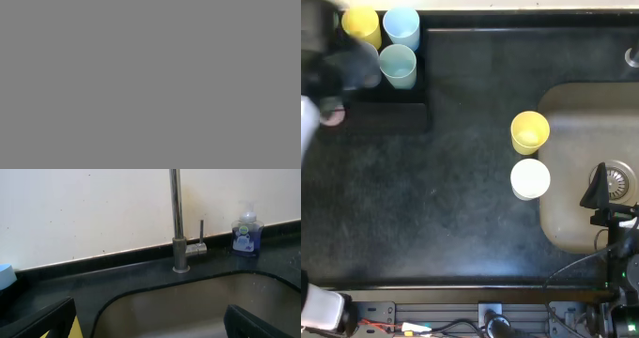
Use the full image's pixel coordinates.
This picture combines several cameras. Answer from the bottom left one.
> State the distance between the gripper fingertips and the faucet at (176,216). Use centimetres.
33.7 centimetres.
